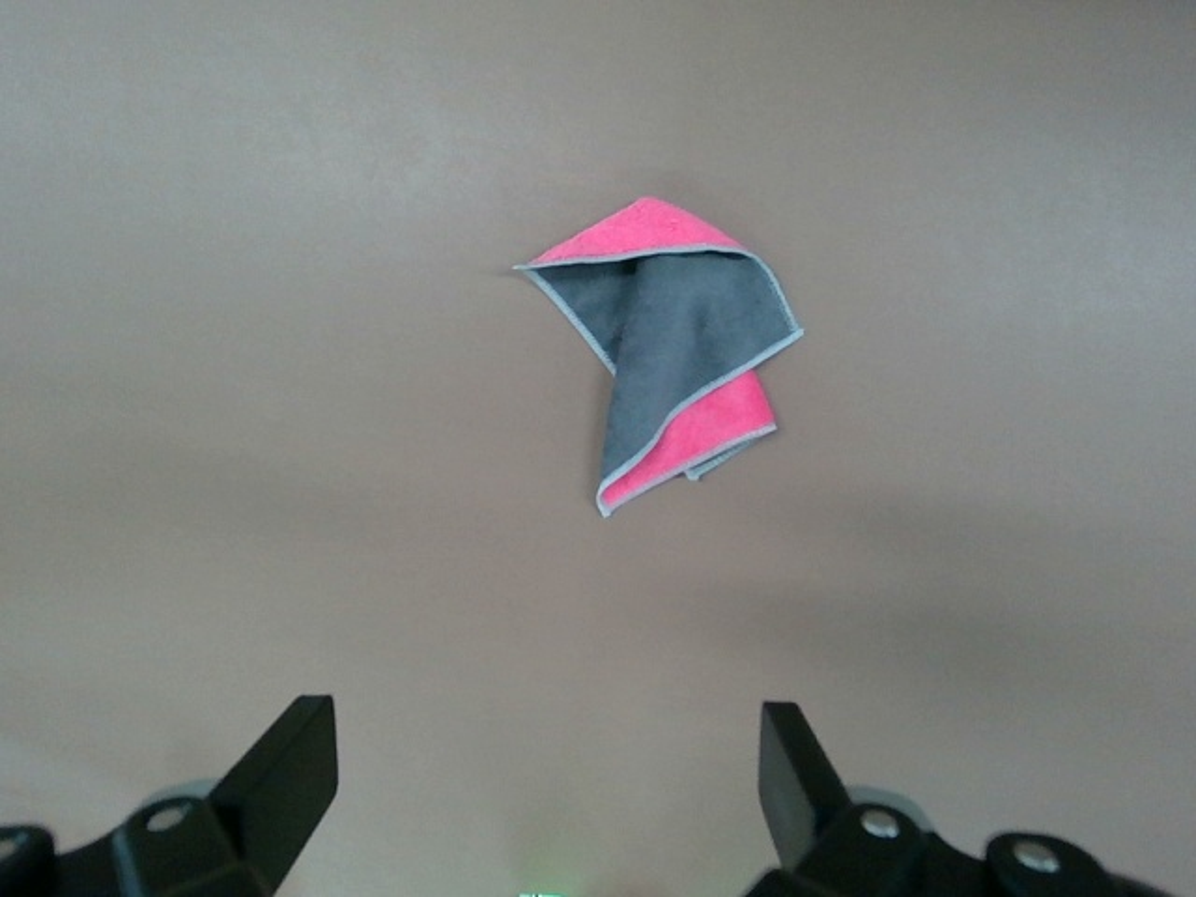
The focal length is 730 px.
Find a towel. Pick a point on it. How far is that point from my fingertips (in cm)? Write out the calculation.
Where the fingertips would meet: at (555, 714), depth ≈ 16.4 cm
Towel: at (679, 309), depth ≈ 52.1 cm
Ahead = object depth - fingertip depth = 52.1 - 16.4 = 35.7 cm
Right of the fingertips ≈ 6.6 cm
Down from the fingertips ≈ -16.2 cm
Distance = sqrt(ahead^2 + right^2 + down^2) = sqrt(35.7^2 + 6.6^2 + (-16.2)^2) = 39.8 cm
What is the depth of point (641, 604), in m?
0.576
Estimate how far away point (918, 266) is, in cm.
50.8
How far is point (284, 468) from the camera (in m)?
0.576
